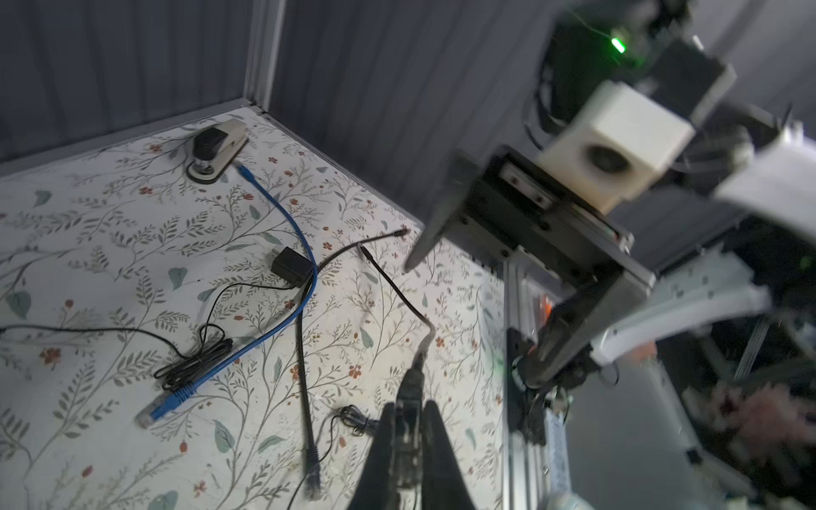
Query: From this photo, how wide is the stapler?
Result: ~0.068 metres
Query: Depth estimate for the stapler, please.
Result: ~0.447 metres
